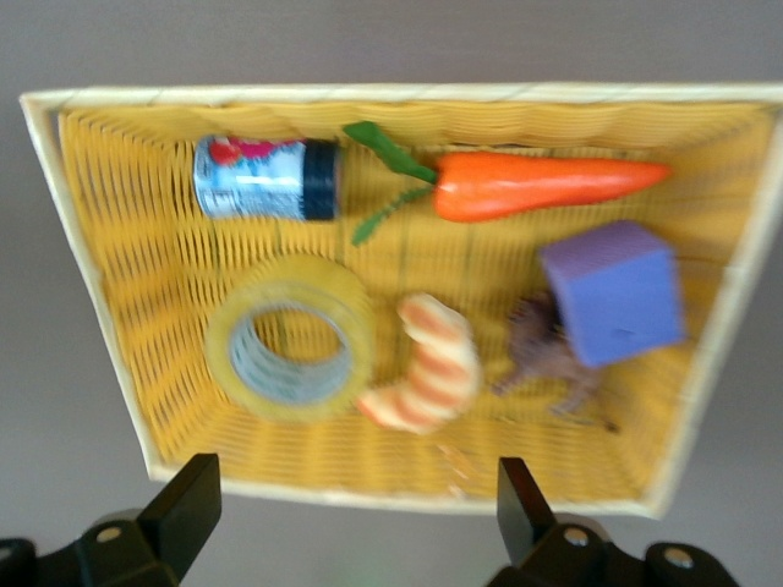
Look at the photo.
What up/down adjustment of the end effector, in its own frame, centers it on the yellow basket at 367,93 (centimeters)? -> Shift 14.8 cm up.
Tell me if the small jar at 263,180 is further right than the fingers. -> No
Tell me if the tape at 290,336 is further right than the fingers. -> No
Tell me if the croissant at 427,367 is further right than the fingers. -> Yes
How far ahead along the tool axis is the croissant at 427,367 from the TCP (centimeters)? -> It's 17.1 cm.
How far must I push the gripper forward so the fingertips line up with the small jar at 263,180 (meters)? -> The small jar at 263,180 is 0.110 m ahead.
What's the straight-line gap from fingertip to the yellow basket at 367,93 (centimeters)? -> Distance is 16.7 cm.
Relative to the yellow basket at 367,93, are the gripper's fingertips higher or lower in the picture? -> In the picture, the gripper's fingertips appear lower than the yellow basket at 367,93.
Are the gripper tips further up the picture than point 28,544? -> Yes.
